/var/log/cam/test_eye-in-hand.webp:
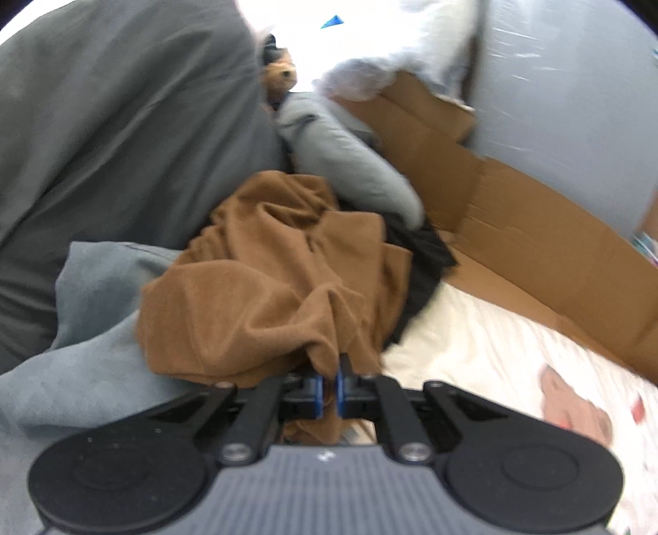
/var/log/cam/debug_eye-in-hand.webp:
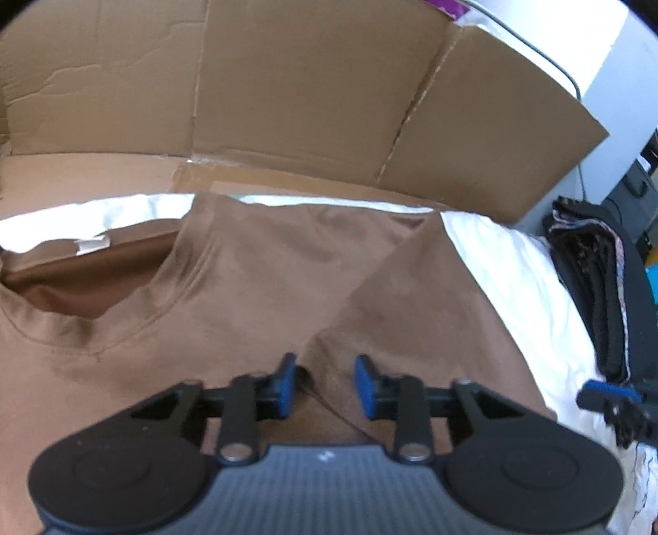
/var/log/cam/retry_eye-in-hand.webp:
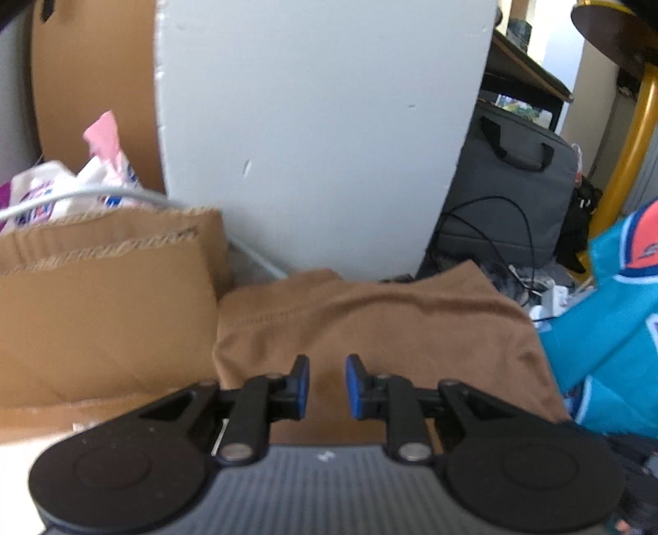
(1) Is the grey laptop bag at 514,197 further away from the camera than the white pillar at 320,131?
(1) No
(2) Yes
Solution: (2) Yes
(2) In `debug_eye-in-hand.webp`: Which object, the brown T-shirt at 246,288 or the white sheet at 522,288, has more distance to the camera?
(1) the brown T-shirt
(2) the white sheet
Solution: (2) the white sheet
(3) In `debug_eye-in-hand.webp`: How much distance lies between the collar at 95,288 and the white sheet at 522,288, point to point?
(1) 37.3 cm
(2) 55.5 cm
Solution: (1) 37.3 cm
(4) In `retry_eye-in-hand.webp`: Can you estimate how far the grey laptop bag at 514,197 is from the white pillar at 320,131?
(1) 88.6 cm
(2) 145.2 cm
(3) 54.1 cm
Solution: (3) 54.1 cm
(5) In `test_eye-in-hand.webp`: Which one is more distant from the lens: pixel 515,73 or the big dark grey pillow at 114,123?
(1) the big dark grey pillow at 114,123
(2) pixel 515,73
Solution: (2) pixel 515,73
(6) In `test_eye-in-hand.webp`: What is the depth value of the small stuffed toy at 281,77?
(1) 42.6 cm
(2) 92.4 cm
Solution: (1) 42.6 cm
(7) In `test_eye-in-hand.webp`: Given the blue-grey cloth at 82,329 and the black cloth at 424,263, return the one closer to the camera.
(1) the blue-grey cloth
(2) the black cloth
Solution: (1) the blue-grey cloth
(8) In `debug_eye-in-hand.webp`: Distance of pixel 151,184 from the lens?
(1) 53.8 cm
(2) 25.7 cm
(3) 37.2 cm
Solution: (2) 25.7 cm
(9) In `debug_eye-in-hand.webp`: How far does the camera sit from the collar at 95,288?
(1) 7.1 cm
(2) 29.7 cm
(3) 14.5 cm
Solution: (3) 14.5 cm
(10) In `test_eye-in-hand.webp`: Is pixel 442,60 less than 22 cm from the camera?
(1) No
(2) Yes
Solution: (1) No
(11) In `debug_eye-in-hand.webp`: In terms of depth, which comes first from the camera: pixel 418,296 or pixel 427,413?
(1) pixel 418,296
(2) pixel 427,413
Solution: (2) pixel 427,413
